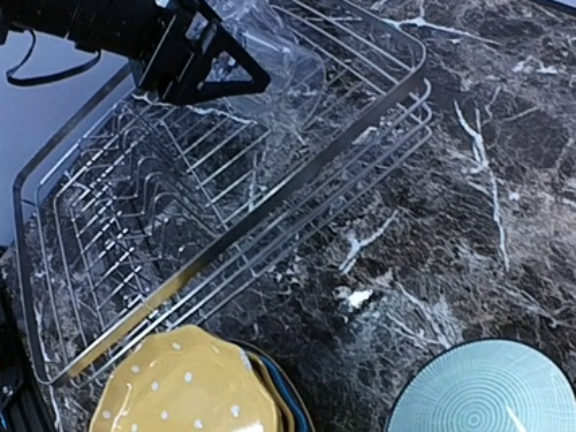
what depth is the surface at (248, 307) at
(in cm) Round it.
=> The distance from the camera to the surface at (248, 307) is 40 centimetres.
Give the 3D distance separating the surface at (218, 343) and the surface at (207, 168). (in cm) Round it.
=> The Euclidean distance from the surface at (218, 343) to the surface at (207, 168) measures 26 centimetres.
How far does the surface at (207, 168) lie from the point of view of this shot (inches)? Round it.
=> Measured from the camera, the surface at (207, 168) is 20 inches away.
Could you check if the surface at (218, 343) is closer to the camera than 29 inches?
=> yes
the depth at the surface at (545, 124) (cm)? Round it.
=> The depth of the surface at (545, 124) is 35 centimetres.
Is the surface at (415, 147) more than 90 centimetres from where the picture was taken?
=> no
